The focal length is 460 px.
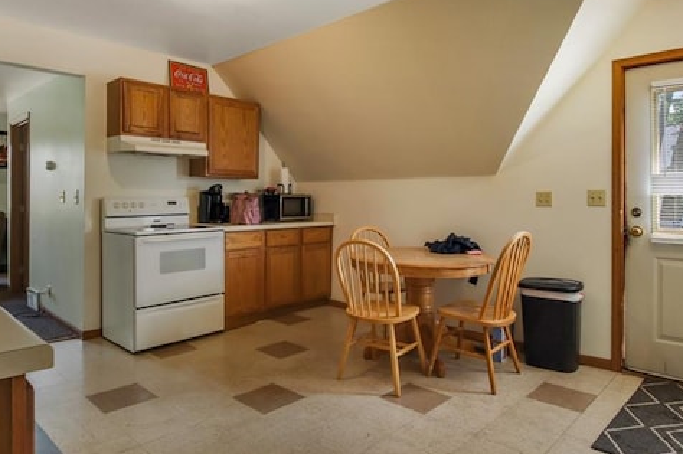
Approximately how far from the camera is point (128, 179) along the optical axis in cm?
389

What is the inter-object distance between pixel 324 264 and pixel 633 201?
9.37ft

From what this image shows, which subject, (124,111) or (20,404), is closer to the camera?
(20,404)

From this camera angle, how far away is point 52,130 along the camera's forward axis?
13.8 feet

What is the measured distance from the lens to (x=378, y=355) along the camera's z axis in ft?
11.0

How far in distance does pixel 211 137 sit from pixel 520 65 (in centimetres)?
267

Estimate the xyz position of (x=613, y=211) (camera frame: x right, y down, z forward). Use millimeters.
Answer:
(1797, -109, 3090)

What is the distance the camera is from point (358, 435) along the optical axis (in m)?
2.27

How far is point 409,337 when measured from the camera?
3.38 metres

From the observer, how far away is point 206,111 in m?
4.14

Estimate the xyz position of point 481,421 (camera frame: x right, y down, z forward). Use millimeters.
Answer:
(721, 997, 2433)

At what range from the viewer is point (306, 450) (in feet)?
7.03

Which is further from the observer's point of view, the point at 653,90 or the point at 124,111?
the point at 124,111

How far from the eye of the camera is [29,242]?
4.92 meters

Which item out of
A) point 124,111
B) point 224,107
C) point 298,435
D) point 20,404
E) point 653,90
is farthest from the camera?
point 224,107

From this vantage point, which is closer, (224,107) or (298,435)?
(298,435)

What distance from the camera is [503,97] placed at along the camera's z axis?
309cm

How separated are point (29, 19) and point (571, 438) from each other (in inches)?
167

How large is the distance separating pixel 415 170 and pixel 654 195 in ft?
5.80

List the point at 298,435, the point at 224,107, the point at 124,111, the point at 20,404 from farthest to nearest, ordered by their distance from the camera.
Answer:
1. the point at 224,107
2. the point at 124,111
3. the point at 298,435
4. the point at 20,404

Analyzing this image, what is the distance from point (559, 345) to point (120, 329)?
10.3 feet

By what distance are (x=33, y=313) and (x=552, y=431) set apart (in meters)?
4.60

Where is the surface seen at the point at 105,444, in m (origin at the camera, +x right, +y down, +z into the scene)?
(-1.09, 1.01, 2.16)
